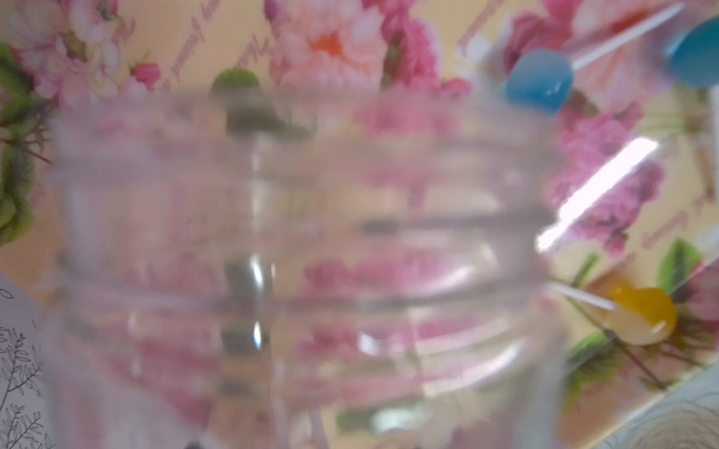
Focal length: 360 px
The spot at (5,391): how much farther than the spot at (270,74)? Roughly 29 millimetres
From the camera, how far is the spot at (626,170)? Roughly 110 millimetres
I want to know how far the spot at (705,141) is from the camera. Roughly 109 millimetres
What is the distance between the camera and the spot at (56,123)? Roughly 108 millimetres
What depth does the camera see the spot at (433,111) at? Roughly 106 millimetres
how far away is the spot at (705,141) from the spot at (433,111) Roughly 67 millimetres
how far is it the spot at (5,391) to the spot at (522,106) Roughly 220 millimetres
